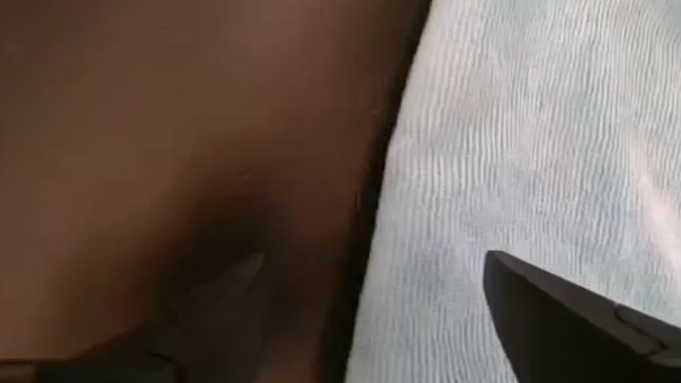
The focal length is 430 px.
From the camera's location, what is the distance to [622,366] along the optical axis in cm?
6.1

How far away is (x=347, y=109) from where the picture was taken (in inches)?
4.99

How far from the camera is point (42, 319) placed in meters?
0.11

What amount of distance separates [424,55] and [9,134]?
0.376ft

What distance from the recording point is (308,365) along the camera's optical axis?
0.12 m

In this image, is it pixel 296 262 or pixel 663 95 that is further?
pixel 663 95

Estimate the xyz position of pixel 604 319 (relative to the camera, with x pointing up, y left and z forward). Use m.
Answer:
(-0.021, -0.043, 0.068)

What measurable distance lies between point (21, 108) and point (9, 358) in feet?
0.21

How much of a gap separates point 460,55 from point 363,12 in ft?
0.11

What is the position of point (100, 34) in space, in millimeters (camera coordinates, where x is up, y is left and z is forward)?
(41, 63, 111)

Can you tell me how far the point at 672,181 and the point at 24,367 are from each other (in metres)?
0.19

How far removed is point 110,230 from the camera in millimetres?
110

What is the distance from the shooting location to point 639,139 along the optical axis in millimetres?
152

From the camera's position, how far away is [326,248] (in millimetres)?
124

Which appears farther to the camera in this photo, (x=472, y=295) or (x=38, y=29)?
(x=472, y=295)

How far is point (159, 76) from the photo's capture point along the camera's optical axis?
114 mm

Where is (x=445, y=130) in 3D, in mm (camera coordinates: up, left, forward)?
(18, -32, 129)

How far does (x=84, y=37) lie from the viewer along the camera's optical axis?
4.33 inches

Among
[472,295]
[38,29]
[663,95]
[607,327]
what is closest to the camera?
[607,327]

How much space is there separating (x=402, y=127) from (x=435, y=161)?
0.01m

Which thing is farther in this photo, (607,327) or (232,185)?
(232,185)

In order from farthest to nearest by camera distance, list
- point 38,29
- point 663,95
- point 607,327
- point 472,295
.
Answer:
point 663,95, point 472,295, point 38,29, point 607,327
